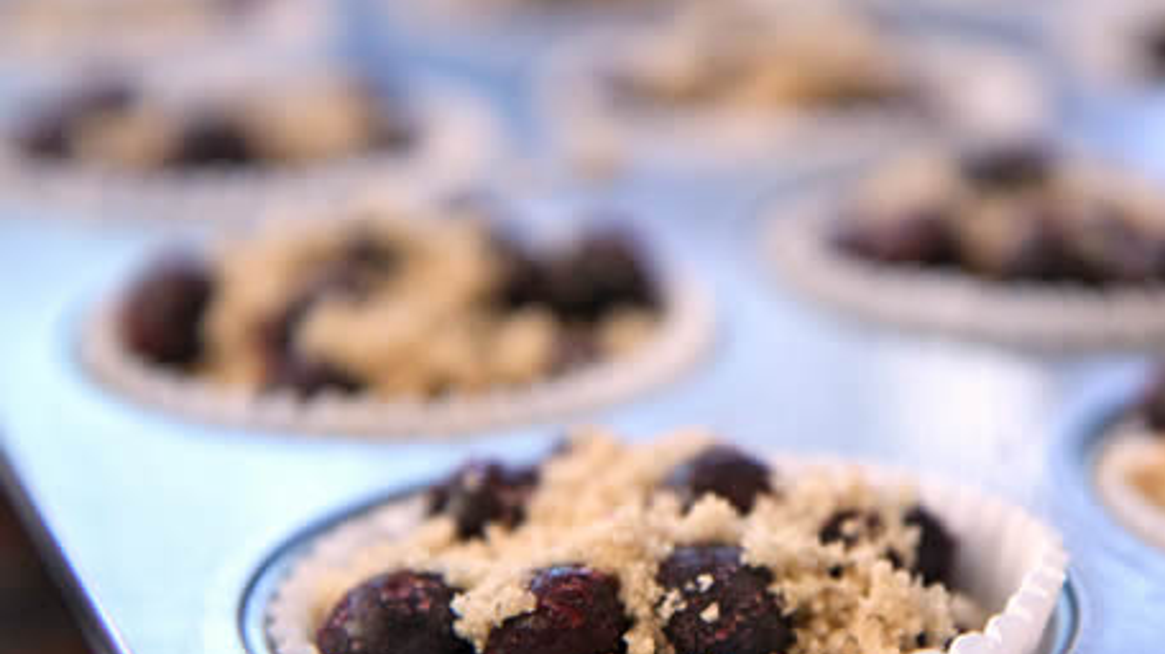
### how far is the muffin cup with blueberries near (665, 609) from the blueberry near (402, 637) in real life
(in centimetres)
About 2.3 centimetres apart.

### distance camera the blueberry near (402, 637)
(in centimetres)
It's roughly 22.3 centimetres from the lens.

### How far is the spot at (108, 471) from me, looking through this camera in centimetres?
Depth: 28.5 centimetres.

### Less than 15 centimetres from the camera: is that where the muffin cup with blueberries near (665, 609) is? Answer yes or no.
no

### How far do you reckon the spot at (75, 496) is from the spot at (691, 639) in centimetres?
Best guess: 8.7 centimetres.

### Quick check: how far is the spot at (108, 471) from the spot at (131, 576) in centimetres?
I get 3.5 centimetres.

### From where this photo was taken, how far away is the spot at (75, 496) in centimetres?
That's 27.6 centimetres.

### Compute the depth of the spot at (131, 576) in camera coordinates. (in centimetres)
Maybe 25.3 centimetres.

